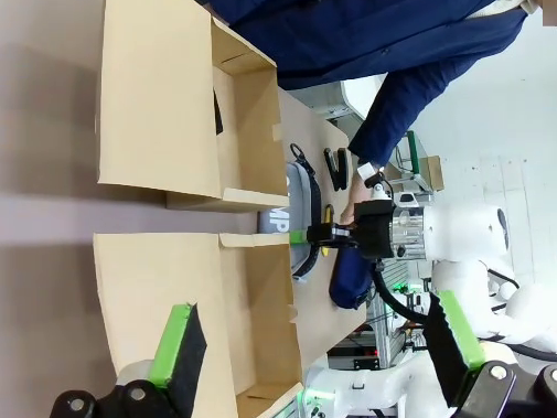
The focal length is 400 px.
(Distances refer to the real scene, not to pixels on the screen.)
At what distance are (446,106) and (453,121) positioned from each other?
181 millimetres

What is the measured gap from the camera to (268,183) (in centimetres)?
63.6

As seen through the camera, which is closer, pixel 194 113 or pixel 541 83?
pixel 194 113

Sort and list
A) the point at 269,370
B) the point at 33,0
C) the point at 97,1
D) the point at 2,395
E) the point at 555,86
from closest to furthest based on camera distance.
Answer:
the point at 2,395 < the point at 33,0 < the point at 97,1 < the point at 269,370 < the point at 555,86

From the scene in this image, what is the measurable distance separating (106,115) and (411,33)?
63.4cm

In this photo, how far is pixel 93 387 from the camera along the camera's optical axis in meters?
0.35

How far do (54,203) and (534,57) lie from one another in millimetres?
3746

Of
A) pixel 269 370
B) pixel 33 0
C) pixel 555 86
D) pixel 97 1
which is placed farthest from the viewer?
pixel 555 86

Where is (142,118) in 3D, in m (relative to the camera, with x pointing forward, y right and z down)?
(0.339, -0.122, -0.081)

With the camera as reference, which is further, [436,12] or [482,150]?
[482,150]

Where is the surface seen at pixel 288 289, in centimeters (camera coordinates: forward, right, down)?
(60.2, 1.5, 12.3)

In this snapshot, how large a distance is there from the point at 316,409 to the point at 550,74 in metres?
3.64

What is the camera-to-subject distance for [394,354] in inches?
84.92

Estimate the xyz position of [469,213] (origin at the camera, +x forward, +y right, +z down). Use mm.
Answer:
(559, 288, 7)

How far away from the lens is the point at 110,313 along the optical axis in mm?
259

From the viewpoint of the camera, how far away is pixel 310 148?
0.94m

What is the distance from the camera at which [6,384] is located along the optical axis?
0.877 feet

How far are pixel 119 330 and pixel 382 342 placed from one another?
193.7 centimetres

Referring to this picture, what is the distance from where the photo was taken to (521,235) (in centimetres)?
310.9

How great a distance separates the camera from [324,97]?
5.405ft

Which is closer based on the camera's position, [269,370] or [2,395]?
[2,395]

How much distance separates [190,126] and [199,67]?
80mm

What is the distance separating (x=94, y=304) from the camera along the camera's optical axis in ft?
1.23
